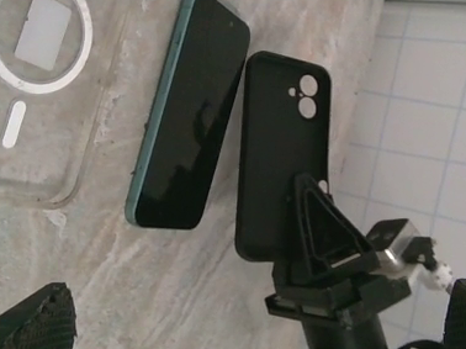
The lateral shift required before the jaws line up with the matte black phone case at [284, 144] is 2.0 centimeters to the right.
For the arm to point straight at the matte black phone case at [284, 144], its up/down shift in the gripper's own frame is 9.4 centimeters down.
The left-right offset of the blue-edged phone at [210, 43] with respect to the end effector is 3.0 centimeters to the left.
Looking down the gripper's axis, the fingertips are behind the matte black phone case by 24.8 centimeters.
